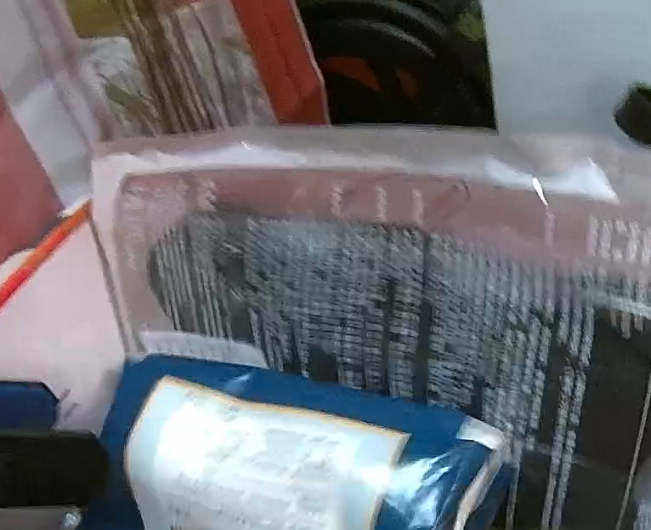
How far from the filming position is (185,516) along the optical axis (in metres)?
0.190

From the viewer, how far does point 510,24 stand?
65.8cm

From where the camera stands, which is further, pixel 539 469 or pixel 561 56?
pixel 561 56

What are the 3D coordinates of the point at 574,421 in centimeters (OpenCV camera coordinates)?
(7.2, 4.3, 16.9)

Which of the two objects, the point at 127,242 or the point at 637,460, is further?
the point at 127,242

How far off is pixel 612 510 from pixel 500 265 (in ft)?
0.271

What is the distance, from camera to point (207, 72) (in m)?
0.676

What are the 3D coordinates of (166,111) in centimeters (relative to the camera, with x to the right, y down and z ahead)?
(-16.8, -16.7, 65.0)

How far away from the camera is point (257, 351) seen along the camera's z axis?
0.755ft

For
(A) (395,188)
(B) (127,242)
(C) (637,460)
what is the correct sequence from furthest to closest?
(B) (127,242), (A) (395,188), (C) (637,460)

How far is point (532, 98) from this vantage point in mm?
668

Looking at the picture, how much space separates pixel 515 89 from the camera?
670 millimetres

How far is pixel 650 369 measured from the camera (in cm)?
15.3

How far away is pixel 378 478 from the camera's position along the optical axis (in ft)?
0.542

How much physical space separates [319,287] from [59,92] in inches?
17.74

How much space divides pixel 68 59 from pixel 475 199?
498 mm

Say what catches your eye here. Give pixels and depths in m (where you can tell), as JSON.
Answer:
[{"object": "blue packet", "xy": [280, 482], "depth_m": 0.176}, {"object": "clear bag", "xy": [433, 346]}]

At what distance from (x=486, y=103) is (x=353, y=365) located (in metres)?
0.677
